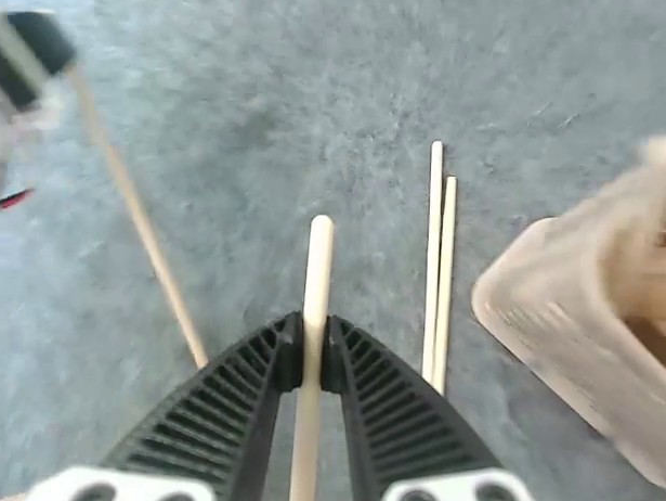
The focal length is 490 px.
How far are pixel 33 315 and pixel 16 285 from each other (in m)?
0.023

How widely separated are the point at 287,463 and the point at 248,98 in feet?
0.729

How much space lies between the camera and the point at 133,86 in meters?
0.329

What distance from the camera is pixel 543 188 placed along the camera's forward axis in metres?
0.287

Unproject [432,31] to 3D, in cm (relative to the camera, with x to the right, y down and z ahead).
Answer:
(6.4, -14.1, 31.7)

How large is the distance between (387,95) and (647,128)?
151mm

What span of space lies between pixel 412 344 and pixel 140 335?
0.168m

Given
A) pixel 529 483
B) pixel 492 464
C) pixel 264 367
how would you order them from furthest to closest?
pixel 529 483 → pixel 264 367 → pixel 492 464

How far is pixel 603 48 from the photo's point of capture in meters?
0.294

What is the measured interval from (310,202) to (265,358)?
189 millimetres

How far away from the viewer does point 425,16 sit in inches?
12.58

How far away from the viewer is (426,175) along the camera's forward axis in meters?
0.295

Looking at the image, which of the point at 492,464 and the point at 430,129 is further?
the point at 430,129

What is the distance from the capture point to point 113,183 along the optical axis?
1.063 ft

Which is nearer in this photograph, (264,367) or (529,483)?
(264,367)

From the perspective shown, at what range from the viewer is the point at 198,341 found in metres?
0.298

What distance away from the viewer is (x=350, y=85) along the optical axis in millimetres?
310

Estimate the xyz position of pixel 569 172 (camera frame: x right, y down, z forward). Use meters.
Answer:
(0.137, -0.045, 0.286)

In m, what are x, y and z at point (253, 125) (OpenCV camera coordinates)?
(-0.050, -0.080, 0.312)

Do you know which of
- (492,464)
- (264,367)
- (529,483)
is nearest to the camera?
(492,464)

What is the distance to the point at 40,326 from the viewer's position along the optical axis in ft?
1.044

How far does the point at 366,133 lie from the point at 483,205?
0.083 m
